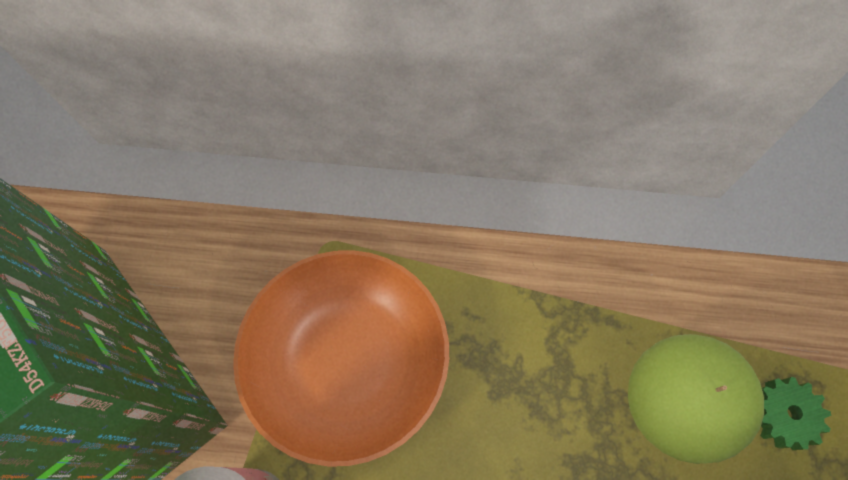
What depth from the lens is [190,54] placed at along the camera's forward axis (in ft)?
2.973

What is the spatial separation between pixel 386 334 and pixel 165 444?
6.26 inches

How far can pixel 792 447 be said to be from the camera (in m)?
0.424

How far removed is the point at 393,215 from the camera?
1.147 m

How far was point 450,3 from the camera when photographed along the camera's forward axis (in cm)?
75.3

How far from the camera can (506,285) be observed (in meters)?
0.471

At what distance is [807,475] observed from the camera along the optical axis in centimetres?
42.0

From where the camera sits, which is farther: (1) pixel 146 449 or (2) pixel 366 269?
(2) pixel 366 269

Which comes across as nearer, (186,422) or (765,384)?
(186,422)

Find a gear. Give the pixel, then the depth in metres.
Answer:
(801,417), 0.420 metres

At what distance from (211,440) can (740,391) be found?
0.343 metres

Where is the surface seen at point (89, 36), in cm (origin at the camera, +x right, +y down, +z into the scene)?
(-47.4, -28.8, 89.2)

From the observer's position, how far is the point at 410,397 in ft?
1.413

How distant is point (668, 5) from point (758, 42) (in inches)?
5.27

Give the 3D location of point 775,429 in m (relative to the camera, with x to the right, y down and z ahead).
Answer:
(0.233, 0.125, 0.417)

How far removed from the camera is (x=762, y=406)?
378 millimetres

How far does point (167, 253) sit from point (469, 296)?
23.4cm
